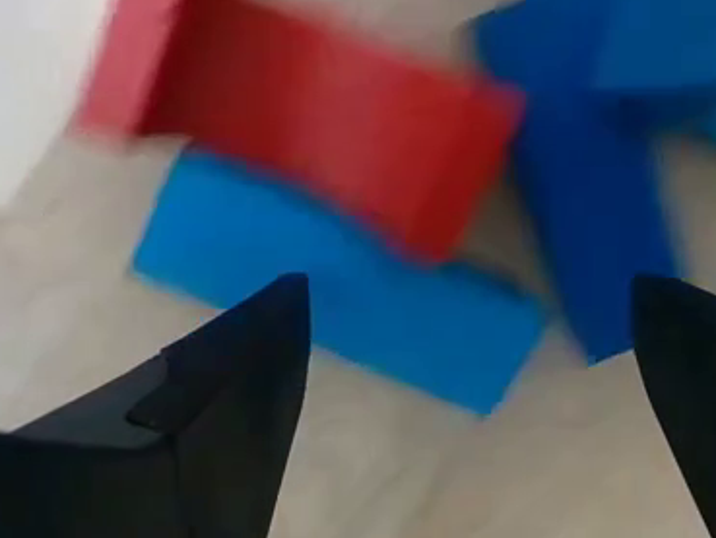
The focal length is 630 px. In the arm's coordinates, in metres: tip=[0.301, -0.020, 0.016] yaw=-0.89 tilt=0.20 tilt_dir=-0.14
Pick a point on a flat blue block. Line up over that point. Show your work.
Flat blue block: at (344, 300)
Where the gripper would land: (457, 296)
Offset right in the picture ≈ -0.021 m
Offset up in the picture ≈ 0.000 m
Picture right, in the arm's axes = (cos(yaw), sin(yaw)) = (cos(-0.89), sin(-0.89)) = (0.629, -0.777)
Picture up, in the arm's axes = (-sin(yaw), cos(yaw)) = (0.777, 0.629)
Move = offset right * picture right + offset up * picture up = -0.021 * (0.629, -0.777) + 0.000 * (0.777, 0.629) = (-0.013, 0.016) m
Goal = tip + move = (0.301, -0.020) + (-0.013, 0.016) = (0.288, -0.004) m
Distance to move = sqrt((-0.013)^2 + 0.016^2) = 0.021 m
Lined up before the move (within 0.02 m)? 0.021 >= 0.02, so no
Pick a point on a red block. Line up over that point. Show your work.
Red block: at (315, 105)
Where the gripper would land: (457, 296)
Offset right in the picture ≈ -0.025 m
Offset up in the picture ≈ 0.034 m
Picture right, in the arm's axes = (cos(yaw), sin(yaw)) = (cos(-0.89), sin(-0.89)) = (0.629, -0.777)
Picture up, in the arm's axes = (-sin(yaw), cos(yaw)) = (0.777, 0.629)
Move = offset right * picture right + offset up * picture up = -0.025 * (0.629, -0.777) + 0.034 * (0.777, 0.629) = (0.011, 0.041) m
Goal = tip + move = (0.301, -0.020) + (0.011, 0.041) = (0.312, 0.021) m
Distance to move = sqrt(0.011^2 + 0.041^2) = 0.042 m
Lined up before the move (within 0.02 m)? 0.042 >= 0.02, so no
